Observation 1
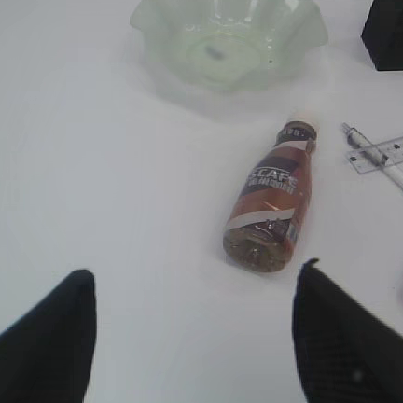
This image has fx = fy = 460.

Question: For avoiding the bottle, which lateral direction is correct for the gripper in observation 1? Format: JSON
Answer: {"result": "left"}

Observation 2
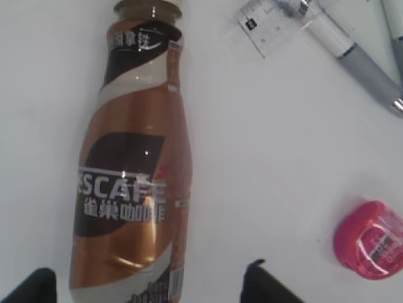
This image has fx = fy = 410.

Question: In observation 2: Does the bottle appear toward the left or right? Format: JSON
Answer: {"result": "left"}

